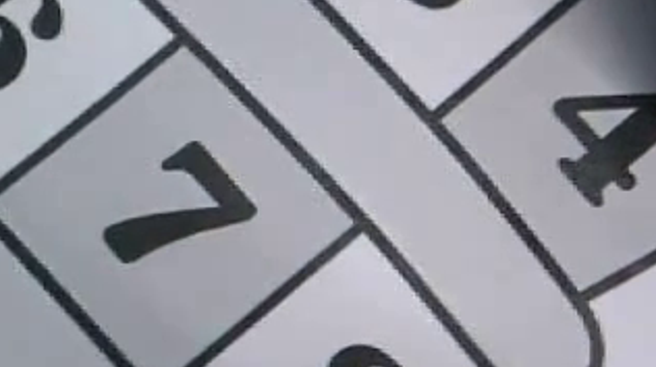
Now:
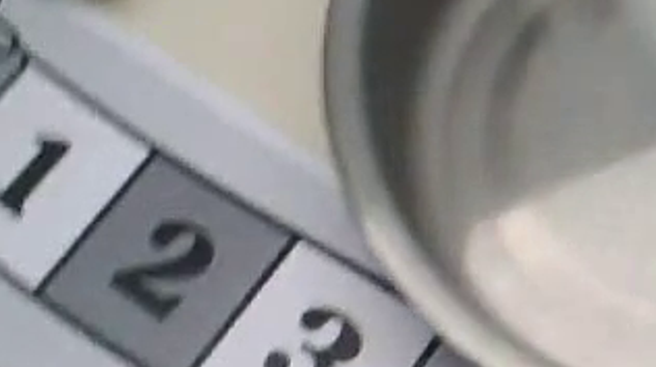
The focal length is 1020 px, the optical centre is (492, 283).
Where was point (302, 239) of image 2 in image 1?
out of view
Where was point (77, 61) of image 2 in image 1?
out of view
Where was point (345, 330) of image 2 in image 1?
out of view
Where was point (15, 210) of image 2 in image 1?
out of view
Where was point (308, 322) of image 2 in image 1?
out of view
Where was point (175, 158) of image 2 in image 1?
out of view
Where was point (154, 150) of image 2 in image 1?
out of view
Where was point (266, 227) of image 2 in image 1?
out of view
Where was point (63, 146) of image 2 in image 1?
out of view
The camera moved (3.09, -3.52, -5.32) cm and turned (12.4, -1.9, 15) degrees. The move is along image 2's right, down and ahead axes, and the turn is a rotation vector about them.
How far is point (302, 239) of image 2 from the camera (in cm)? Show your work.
Same point in image 1: out of view, so can't triangulate
Depth by eye ≈ 25.7 cm
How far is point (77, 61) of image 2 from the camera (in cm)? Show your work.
Same point in image 1: out of view, so can't triangulate
Depth by eye ≈ 27.9 cm
